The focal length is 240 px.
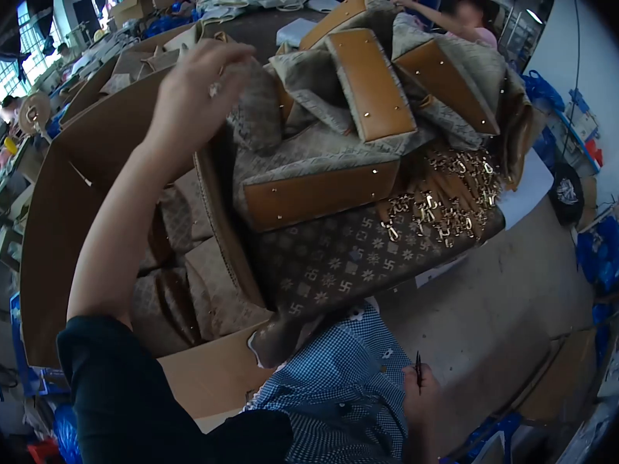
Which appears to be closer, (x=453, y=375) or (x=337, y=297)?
(x=337, y=297)

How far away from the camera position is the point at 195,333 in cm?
69.6

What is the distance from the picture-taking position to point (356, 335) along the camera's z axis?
49.6 cm

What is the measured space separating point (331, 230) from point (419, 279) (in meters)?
0.776

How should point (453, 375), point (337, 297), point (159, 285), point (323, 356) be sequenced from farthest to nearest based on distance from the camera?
point (453, 375), point (159, 285), point (323, 356), point (337, 297)

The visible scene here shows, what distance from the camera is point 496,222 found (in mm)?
516

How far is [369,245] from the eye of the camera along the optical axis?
17.65 inches

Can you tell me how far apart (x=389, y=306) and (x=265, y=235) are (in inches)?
37.55

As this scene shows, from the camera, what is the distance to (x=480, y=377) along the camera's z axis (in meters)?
0.915

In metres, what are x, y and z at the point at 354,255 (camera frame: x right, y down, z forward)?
(0.084, 0.044, 0.439)

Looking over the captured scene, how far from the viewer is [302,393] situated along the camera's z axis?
41.0 centimetres

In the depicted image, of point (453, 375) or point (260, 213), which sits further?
point (453, 375)

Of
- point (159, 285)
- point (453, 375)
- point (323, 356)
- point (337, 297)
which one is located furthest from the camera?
point (453, 375)

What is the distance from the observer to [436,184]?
484mm

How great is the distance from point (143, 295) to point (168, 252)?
0.214 meters

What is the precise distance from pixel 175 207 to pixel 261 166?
0.678 metres

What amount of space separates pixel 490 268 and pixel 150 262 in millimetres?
1837

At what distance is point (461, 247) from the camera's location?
46.9cm

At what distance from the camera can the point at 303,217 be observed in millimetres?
447

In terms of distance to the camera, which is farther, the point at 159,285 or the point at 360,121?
the point at 159,285

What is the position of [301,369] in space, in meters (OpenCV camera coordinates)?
(-0.016, 0.298, 0.451)

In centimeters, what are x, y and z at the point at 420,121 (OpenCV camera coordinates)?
(25.2, -24.9, 45.2)

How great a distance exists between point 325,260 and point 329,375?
0.265m
